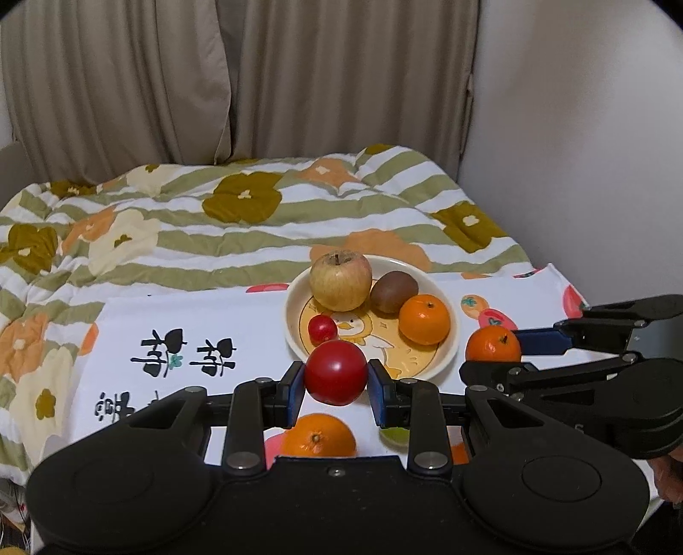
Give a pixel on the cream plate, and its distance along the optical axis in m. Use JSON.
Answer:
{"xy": [295, 325], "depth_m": 0.346}

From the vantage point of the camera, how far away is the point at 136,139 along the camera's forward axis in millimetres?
1013

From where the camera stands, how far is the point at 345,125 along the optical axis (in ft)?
4.012

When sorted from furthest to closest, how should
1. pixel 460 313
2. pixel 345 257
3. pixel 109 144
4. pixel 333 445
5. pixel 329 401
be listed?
1. pixel 109 144
2. pixel 460 313
3. pixel 345 257
4. pixel 333 445
5. pixel 329 401

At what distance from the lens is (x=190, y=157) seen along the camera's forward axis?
109.7cm

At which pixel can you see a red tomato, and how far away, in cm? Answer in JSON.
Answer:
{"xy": [335, 372], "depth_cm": 13.6}

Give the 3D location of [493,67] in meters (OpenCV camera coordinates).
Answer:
(0.635, -0.929, 0.926)

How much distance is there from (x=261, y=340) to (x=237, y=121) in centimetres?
105.8

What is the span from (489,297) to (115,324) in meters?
0.519

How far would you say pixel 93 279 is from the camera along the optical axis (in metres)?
0.676

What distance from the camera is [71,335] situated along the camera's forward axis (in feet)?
1.781

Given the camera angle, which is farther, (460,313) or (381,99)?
(381,99)

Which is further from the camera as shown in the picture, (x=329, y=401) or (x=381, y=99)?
(x=381, y=99)

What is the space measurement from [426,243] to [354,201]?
23.9 centimetres

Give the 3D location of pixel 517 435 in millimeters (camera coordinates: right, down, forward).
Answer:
(44, 34, 64)

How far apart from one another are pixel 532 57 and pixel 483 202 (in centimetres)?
68.2

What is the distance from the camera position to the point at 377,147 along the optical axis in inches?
44.57

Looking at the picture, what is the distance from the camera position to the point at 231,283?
0.698m

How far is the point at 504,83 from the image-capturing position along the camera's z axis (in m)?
0.902
